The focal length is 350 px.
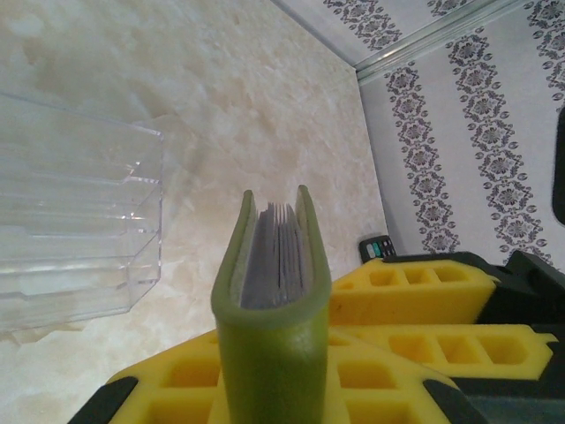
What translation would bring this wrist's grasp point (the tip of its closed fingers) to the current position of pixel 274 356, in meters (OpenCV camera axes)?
(-0.001, -0.017, -0.051)

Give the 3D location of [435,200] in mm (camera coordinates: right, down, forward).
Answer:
(321, -30, 699)

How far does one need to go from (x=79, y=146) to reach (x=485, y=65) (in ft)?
2.35

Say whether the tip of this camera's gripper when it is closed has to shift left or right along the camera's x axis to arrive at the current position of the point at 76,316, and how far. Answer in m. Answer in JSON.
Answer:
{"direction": "left", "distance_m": 0.134}

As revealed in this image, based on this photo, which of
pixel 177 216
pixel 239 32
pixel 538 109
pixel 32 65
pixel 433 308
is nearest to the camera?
pixel 433 308

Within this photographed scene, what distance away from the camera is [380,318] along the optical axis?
122 mm

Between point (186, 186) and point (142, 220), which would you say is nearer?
point (142, 220)

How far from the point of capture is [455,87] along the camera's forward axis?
2.259ft

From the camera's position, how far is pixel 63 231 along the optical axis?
0.766 ft

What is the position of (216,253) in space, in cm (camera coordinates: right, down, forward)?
(-5.8, 3.7, 33.5)

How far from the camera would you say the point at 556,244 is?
571 mm

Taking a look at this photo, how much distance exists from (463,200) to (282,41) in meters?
0.45

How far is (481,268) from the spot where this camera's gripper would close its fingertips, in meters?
0.08

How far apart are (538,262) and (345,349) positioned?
0.10m

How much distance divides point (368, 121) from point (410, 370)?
0.80 m

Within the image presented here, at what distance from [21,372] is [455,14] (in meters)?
0.84

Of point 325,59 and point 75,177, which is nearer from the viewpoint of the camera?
point 75,177

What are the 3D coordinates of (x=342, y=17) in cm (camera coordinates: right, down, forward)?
(12.2, -37.0, 64.4)

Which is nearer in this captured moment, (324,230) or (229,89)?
(229,89)

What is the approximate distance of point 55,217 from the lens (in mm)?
232

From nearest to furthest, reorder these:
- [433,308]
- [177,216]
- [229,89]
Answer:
[433,308]
[177,216]
[229,89]

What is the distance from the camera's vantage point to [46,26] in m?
0.26

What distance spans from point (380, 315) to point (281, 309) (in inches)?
3.47

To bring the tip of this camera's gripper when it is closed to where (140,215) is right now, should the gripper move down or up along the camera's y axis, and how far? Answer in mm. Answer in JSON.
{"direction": "up", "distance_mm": 34}

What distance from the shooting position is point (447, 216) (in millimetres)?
684

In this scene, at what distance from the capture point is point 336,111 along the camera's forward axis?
0.62 m

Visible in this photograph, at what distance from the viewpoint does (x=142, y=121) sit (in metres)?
0.30
